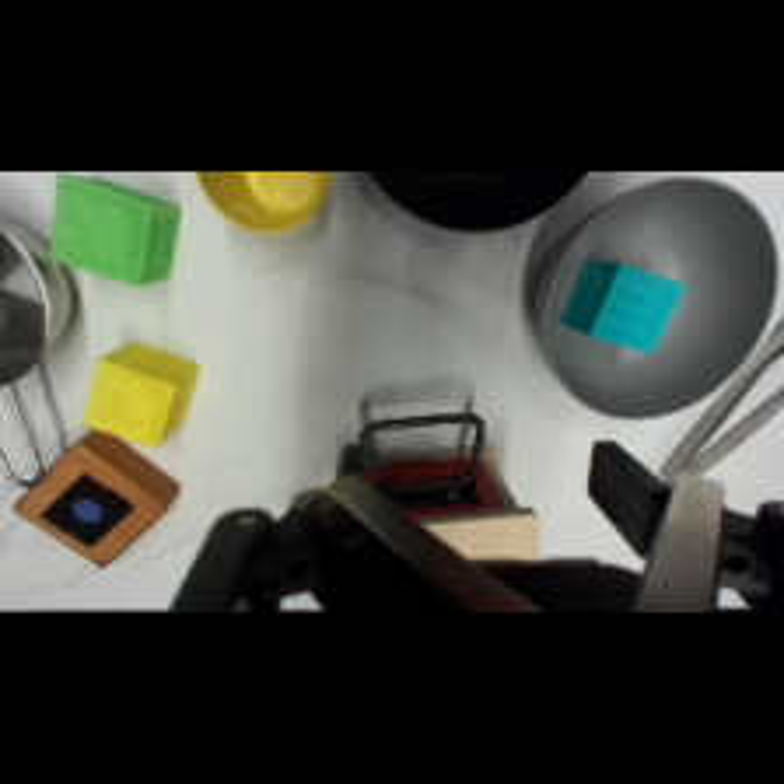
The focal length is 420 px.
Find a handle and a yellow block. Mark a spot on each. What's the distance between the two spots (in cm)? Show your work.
Handle: at (19, 421), depth ≈ 33.3 cm
Yellow block: at (141, 393), depth ≈ 31.9 cm
Gap in the image plane ≈ 10.7 cm
Depth gap = 33.3 − 31.9 = 1.4 cm
Distance = √(gap in the image plane² + depth gap²) = √(10.7² + 1.4²) = 10.8 cm
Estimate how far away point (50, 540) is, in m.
0.409
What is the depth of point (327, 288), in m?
0.354
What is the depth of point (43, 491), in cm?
34.9
